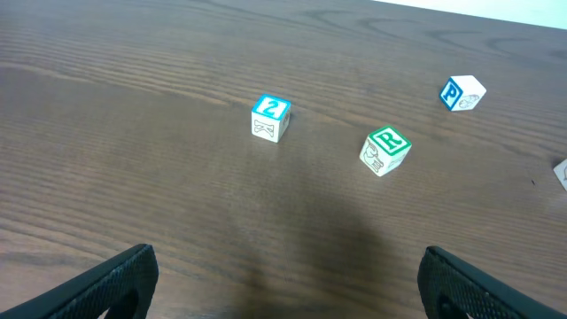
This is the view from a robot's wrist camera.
the white block located at <270, 110> sideways correction (cm) ... left 1.4
approach-axis distance from fingertips to the white block located at <270, 110> (cm) ... 18.6
